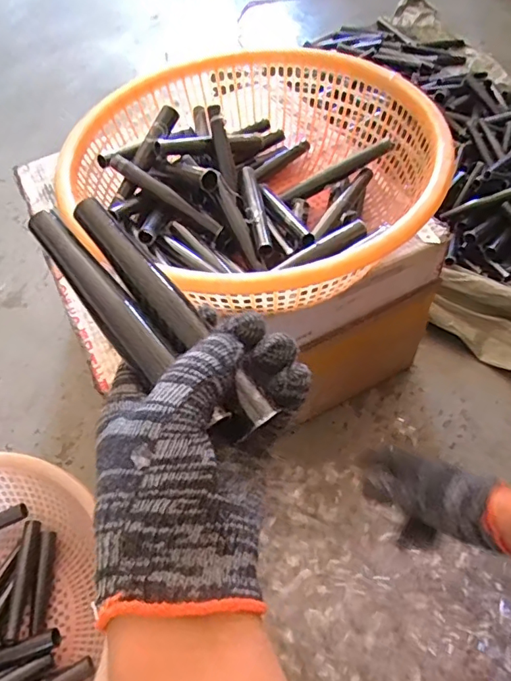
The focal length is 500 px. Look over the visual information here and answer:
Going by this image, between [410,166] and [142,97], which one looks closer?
[410,166]

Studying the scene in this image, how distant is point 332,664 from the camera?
0.56 m

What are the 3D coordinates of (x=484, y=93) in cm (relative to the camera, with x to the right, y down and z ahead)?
(53.2, -57.3, 116.5)

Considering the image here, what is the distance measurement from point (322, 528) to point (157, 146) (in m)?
0.52

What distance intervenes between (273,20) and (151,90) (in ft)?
3.87

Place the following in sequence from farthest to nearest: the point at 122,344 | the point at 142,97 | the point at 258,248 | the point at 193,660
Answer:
the point at 142,97 → the point at 258,248 → the point at 122,344 → the point at 193,660

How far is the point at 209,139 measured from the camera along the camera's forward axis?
0.61 m

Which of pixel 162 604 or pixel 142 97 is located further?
pixel 142 97

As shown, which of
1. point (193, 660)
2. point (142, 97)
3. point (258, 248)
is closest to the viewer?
point (193, 660)

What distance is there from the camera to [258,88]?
2.196 feet

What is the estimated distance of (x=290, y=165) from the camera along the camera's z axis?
0.70 metres

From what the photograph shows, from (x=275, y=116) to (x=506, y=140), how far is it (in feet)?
2.07

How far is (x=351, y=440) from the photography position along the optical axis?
0.78 metres

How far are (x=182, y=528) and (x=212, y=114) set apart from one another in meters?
0.53

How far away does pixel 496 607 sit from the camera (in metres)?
0.61

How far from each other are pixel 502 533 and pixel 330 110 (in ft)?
1.76

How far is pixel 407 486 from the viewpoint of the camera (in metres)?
0.46

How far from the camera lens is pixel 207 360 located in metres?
0.22

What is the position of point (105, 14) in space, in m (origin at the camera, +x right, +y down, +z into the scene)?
(-0.512, -1.114, 1.715)

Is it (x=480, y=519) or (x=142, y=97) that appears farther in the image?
(x=142, y=97)

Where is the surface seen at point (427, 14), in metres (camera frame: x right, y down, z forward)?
(0.474, -0.902, 1.386)

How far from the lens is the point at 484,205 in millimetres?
930

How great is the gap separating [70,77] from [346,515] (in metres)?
1.49
